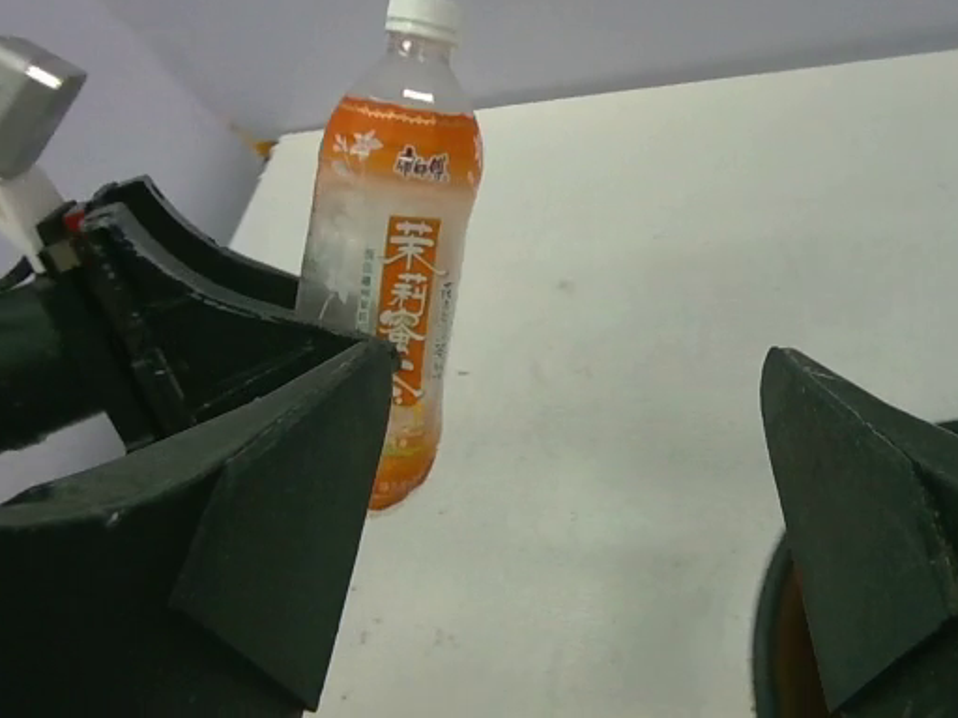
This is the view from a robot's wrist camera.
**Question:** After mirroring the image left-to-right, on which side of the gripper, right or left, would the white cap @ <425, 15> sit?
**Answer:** right

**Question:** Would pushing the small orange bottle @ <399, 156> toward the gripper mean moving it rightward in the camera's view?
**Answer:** yes

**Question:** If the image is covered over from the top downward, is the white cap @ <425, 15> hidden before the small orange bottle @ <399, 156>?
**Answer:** yes

